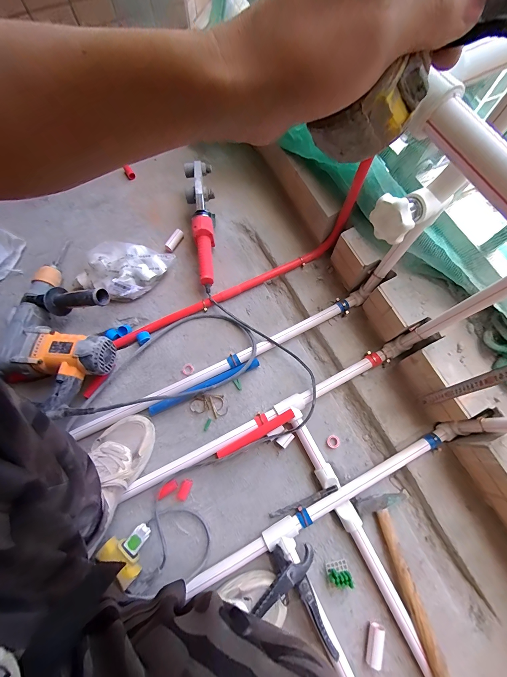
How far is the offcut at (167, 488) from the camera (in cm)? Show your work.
Opposite edges: (156, 497), (177, 483)
Actual size ≈ 5.2 cm
Size in the image = √((177 − 156)² + (497 − 483)²) = 25 px
Focal length ≈ 280 px
Distance from the camera = focal length × actual size / size in the image = 280 × 5.2 / 25 = 58.2 cm
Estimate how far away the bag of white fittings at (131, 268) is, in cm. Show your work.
Opposite edges: (81, 273), (166, 272)
Actual size ≈ 21.4 cm
Size in the image = √((166 − 81)² + (273 − 272)²) = 85 px
Distance from the camera = focal length × actual size / size in the image = 280 × 21.4 / 85 = 70.5 cm
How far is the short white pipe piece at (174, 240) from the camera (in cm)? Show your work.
Opposite edges: (181, 230), (166, 252)
Actual size ≈ 7.2 cm
Size in the image = √((181 − 166)² + (252 − 230)²) = 27 px
Distance from the camera = focal length × actual size / size in the image = 280 × 7.2 / 27 = 74.7 cm
